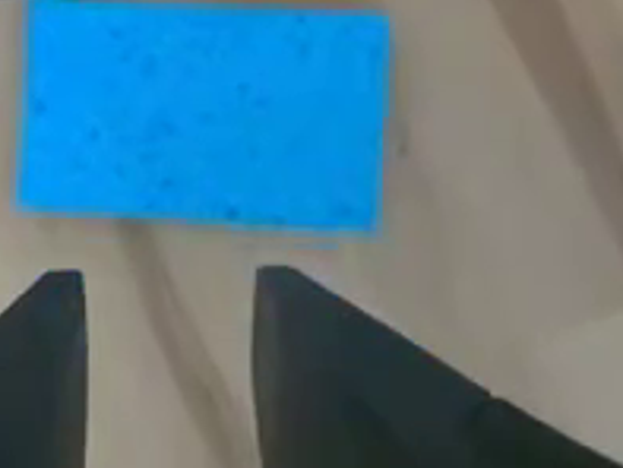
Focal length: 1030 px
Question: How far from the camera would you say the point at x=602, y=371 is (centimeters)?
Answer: 33 cm

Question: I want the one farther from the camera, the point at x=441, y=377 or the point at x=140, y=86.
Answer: the point at x=140, y=86

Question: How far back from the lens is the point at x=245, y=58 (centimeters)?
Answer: 29 cm

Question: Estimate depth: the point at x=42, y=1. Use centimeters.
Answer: 28 cm

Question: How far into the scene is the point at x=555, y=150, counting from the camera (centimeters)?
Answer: 32 cm

